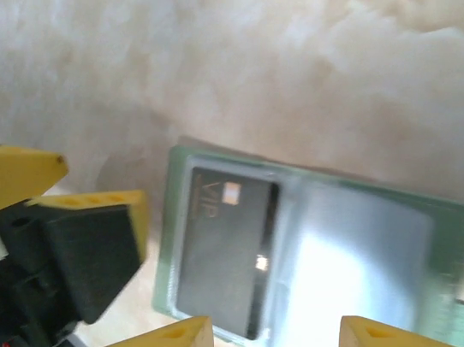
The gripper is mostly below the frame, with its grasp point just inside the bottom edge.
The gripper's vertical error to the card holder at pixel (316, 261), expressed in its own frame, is 2.2 centimetres down.
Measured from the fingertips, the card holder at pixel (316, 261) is 7.2 centimetres away.
